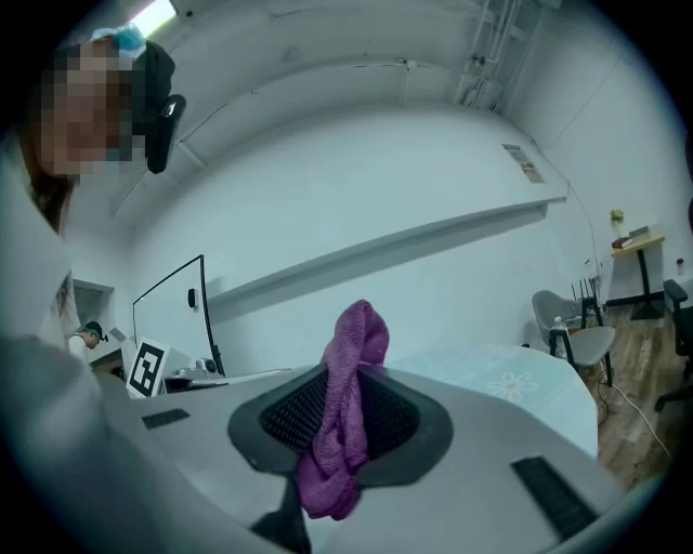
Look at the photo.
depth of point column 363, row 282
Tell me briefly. Roughly 100.4 cm.
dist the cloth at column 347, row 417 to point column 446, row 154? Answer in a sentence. The distance is about 166.8 cm.
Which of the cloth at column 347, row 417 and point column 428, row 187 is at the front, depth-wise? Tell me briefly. the cloth at column 347, row 417
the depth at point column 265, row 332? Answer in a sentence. It's about 98.9 cm away.
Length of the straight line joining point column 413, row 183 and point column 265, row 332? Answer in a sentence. I'd say 140.4 cm.
